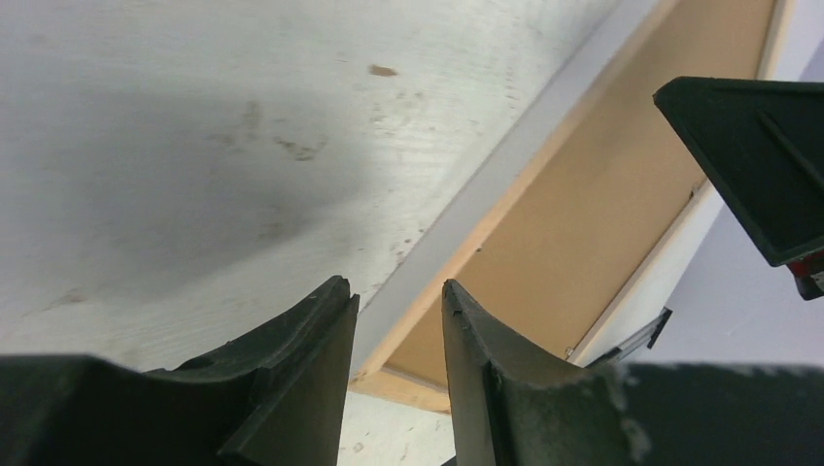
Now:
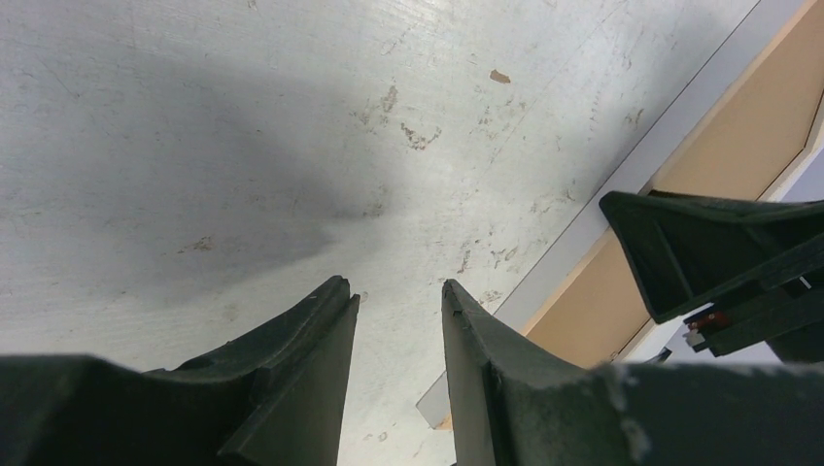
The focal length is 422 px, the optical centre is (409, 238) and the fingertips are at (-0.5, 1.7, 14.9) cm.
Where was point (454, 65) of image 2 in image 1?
[320, 67]
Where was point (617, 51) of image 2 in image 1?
[521, 23]
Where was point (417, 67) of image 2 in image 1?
[274, 76]
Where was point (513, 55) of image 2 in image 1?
[391, 46]
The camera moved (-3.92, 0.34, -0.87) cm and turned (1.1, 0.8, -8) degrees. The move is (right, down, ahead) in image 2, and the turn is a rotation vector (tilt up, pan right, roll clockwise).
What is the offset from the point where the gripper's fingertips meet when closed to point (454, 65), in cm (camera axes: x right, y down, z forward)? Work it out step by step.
Match in image 1: (320, 67)
Lens distortion: small
Corrected for the turn = (320, 67) rotated by (-1.1, -0.8, 8) degrees = (339, 65)
Shift in x = 339 - 454 = -115 px
Pixels from centre = 339 - 409 = -70 px
Depth = (focal length * move right - pixels from centre * move ahead) / shift = (422 * (-3.92) - (-70) * (-0.87)) / (-115) = (-1654.24 - 60.9) / (-115) = -1715.14 / (-115) = 14.9 cm
Right of the camera = (x - centre x) * depth / focal length = (454 - 409) * 14.9 / 422 = 1.6 cm
Down from the camera = (y - centre y) * depth / focal length = (65 - 238) * 14.9 / 422 = -6.1 cm
Offset = (right, down, depth) - fingertips = (1.6, -6.1, 14.9) - (-0.5, 1.7, 14.9) = (2.1, -7.8, 0.0) cm
If I closed now, would that point be between the fingertips? no
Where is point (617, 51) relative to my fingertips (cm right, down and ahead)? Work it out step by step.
Match in image 1: (521, 23)
Lens distortion: small
Corrected for the turn = (521, 23) rotated by (-1.1, -0.8, 8) degrees = (542, 51)
Shift in x = 542 - 617 = -75 px
Pixels from centre = 542 - 409 = 133 px
Depth = (focal length * move right - pixels from centre * move ahead) / shift = (422 * (-3.92) - 133 * (-0.87)) / (-75) = (-1654.24 - (-115.71)) / (-75) = -1538.53 / (-75) = 20.5 cm
Right of the camera ~ 10.2 cm
Down from the camera ~ -9.1 cm
Offset = (right, down, depth) - fingertips = (10.2, -9.1, 20.5) - (-0.5, 1.7, 14.9) = (10.7, -10.8, 5.6) cm
If I closed now, would that point be between the fingertips? no
